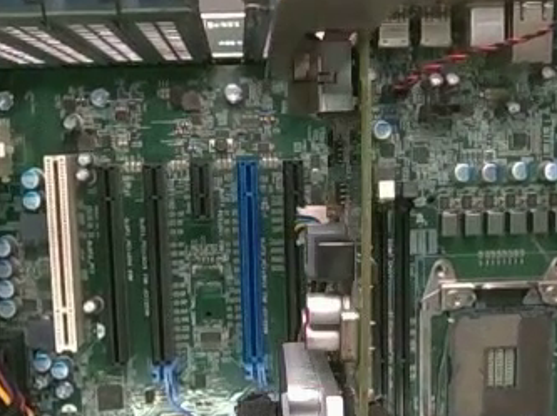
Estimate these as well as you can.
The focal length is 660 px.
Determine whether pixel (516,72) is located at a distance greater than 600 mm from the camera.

No.

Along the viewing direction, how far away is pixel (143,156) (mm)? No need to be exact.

292

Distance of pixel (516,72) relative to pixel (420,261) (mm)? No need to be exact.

95

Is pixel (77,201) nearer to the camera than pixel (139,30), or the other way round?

pixel (139,30)

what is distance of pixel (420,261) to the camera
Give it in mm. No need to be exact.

303

